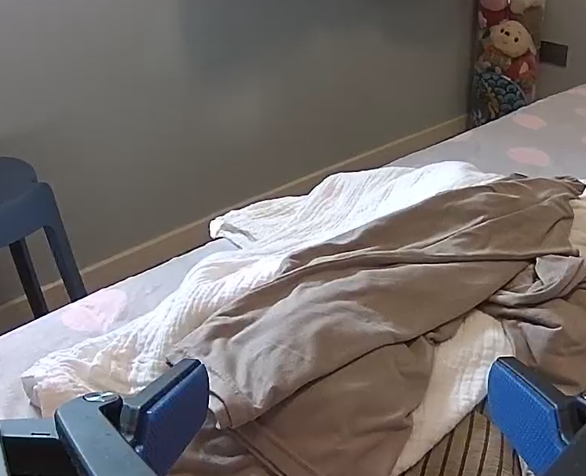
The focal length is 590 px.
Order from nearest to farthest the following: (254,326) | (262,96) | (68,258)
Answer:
(254,326) < (68,258) < (262,96)

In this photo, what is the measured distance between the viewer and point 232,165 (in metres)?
1.616

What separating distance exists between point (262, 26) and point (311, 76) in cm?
25.0

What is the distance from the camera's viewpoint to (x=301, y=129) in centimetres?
174.3

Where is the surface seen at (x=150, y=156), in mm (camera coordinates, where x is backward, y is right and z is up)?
(-1425, -358, 201)

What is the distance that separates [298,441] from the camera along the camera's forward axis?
33.4 centimetres

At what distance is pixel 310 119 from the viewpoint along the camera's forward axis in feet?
5.747

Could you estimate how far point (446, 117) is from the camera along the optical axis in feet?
7.373

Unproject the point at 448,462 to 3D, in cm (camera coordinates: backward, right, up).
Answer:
(-33.6, 9.5, -14.0)

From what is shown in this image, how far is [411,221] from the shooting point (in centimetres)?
50.0

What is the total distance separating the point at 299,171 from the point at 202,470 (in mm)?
1503

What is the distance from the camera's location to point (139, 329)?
17.65 inches

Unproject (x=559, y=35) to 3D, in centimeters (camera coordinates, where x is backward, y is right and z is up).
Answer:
(-206.5, 105.3, 81.3)

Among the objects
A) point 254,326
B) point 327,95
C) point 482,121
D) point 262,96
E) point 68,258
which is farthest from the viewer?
point 482,121

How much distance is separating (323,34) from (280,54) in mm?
172

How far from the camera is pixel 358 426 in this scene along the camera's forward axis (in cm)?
33.8

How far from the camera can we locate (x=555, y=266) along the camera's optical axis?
456mm

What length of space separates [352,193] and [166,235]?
3.170ft

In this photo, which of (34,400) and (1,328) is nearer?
(34,400)

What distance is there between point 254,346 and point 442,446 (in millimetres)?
137

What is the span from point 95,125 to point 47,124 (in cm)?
12.2

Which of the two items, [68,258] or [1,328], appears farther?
[1,328]

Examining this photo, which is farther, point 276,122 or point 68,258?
point 276,122
